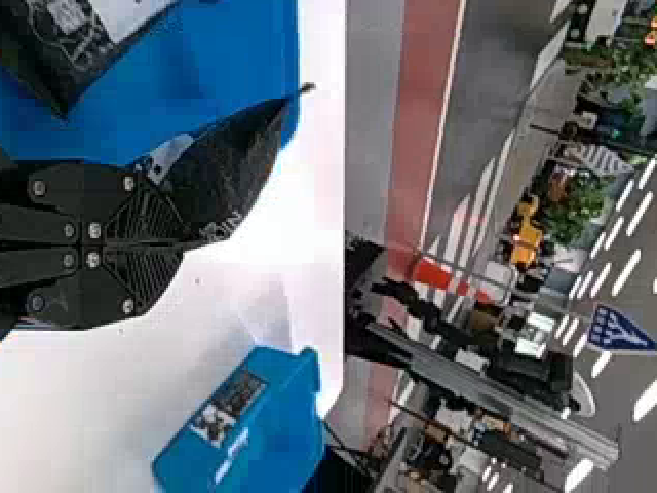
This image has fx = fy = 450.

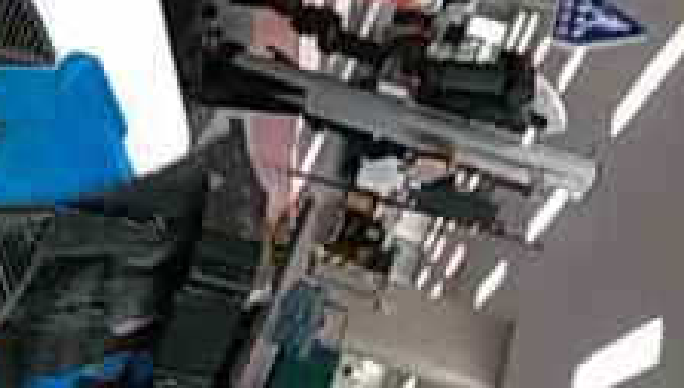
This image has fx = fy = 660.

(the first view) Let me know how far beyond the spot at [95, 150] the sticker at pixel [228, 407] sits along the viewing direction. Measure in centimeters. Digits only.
21
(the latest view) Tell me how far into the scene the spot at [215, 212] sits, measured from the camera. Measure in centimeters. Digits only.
25
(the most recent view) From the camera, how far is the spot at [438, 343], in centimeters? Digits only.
710
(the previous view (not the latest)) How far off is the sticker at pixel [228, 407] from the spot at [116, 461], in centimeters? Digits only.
12
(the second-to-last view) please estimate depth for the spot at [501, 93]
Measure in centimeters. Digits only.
497
